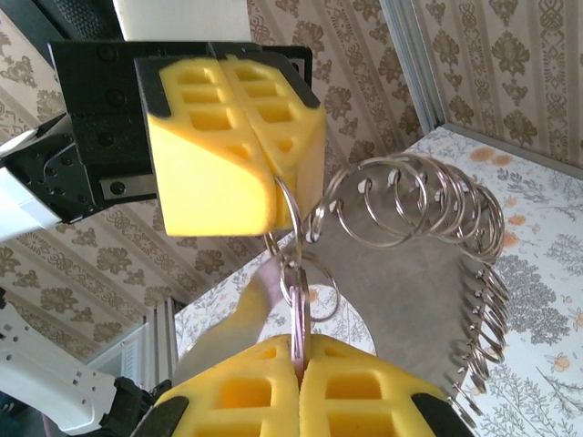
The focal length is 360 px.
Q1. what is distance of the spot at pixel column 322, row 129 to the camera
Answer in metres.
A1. 0.103 m.

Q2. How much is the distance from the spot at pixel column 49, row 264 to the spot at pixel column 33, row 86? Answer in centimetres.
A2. 33.6 cm.

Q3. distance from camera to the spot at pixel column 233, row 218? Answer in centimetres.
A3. 8.9 cm.

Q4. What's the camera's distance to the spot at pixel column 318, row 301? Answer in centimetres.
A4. 59.7 cm.

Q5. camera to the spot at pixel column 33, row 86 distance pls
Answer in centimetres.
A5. 55.3 cm.

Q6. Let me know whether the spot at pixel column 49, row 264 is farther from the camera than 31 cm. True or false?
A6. True.

